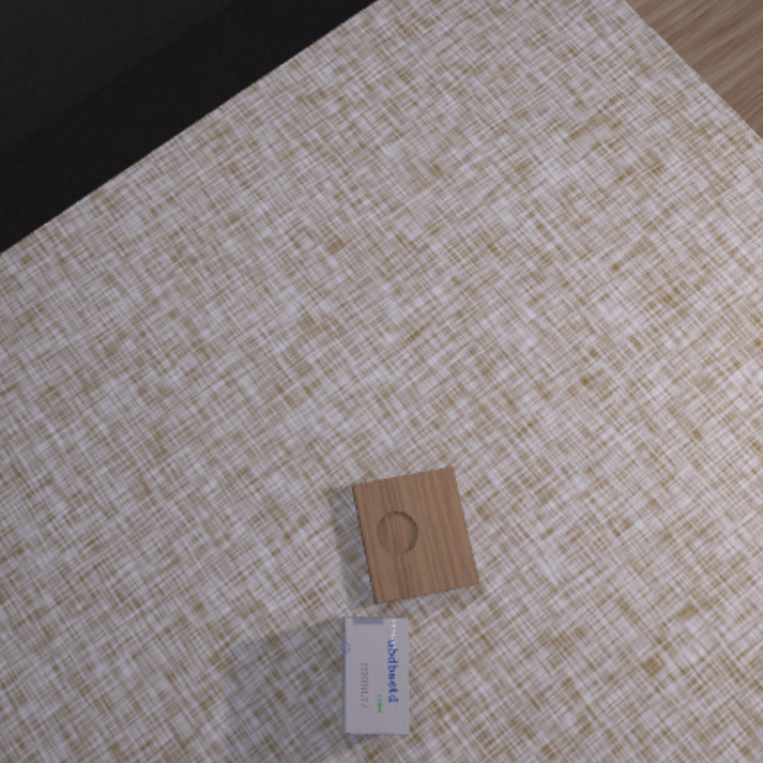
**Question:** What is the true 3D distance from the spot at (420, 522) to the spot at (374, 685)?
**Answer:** 12.2 cm

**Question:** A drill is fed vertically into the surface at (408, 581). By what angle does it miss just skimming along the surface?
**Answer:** 90 deg

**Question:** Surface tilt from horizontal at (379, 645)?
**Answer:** 0 deg

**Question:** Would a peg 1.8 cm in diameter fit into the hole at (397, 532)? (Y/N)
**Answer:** Y

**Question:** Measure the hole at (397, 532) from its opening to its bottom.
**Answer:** 0.4 cm

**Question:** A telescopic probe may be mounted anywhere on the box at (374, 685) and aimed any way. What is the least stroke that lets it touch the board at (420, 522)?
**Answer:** 0.9 cm

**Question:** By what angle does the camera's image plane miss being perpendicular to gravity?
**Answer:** 13 deg

